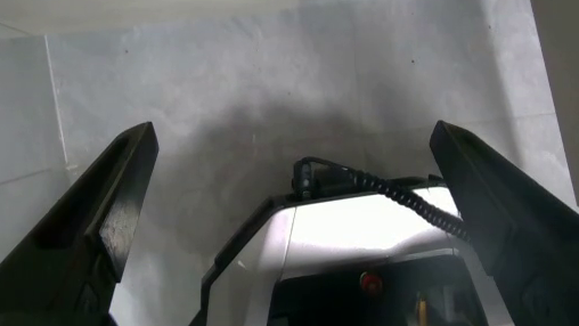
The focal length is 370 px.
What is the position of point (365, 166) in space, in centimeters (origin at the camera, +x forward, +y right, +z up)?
(72.1, 14.4, -0.7)

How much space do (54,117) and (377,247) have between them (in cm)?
57.0

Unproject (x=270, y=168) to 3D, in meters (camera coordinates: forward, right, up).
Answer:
(0.699, -0.037, -0.009)

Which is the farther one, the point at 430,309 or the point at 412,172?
the point at 412,172

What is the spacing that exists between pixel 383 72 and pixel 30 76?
1.976ft

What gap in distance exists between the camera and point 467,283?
525 millimetres

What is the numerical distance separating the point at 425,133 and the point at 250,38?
0.379 metres

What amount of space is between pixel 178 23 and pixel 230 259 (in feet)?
1.345

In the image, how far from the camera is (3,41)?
19.60 inches

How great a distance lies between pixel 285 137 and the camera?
0.691m

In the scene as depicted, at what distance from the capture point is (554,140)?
2.535ft

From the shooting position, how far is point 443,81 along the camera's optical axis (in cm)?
71.5

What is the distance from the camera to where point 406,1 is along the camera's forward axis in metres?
0.677

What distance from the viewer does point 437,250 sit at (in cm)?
50.5

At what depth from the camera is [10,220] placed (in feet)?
1.600

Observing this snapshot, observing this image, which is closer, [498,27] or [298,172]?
[298,172]

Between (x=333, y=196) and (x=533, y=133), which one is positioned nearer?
(x=333, y=196)

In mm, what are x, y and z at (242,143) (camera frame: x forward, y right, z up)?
(682, -88, 38)

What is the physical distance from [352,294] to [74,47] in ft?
1.957

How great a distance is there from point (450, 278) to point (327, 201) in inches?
8.30

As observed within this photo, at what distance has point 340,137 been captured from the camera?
27.83 inches
